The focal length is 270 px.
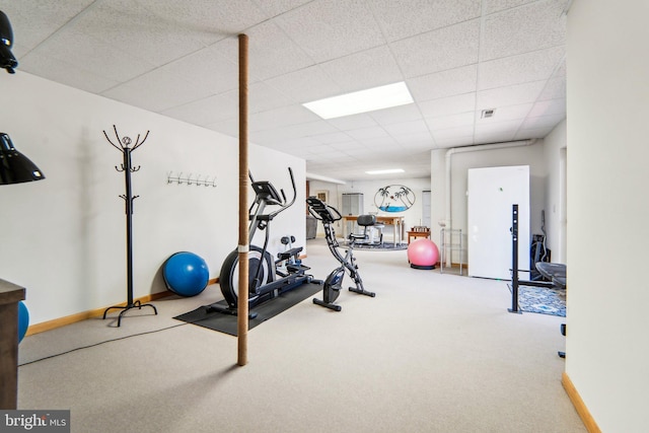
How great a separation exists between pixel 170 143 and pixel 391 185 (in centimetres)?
910

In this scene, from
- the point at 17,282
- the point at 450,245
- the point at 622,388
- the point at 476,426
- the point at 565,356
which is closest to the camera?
the point at 622,388

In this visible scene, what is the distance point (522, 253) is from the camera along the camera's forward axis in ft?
15.0

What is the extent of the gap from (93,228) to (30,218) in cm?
50

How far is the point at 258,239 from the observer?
5234 mm

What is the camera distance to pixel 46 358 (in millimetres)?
2129

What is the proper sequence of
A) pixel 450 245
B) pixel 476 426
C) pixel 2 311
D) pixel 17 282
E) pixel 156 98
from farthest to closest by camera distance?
pixel 450 245
pixel 156 98
pixel 17 282
pixel 476 426
pixel 2 311

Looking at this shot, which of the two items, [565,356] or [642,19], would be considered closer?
[642,19]

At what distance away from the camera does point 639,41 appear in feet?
3.44

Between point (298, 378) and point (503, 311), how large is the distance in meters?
2.59

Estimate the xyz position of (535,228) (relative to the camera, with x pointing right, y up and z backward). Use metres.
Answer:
(3.87, -0.22, -4.99)

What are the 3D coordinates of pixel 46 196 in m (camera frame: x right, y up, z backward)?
(-2.72, 0.20, -2.67)

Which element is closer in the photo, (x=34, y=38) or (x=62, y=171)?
(x=34, y=38)

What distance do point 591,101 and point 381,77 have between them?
164cm

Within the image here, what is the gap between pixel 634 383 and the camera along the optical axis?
107 cm

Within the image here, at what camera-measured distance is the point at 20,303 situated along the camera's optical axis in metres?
2.27

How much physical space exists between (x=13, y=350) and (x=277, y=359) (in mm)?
1518

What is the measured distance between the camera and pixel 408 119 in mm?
3855

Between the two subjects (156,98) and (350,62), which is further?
(156,98)

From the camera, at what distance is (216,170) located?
440 cm

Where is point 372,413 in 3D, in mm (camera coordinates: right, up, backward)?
(275, -1125, -1558)

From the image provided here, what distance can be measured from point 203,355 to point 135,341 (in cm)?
73

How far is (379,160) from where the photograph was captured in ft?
23.4
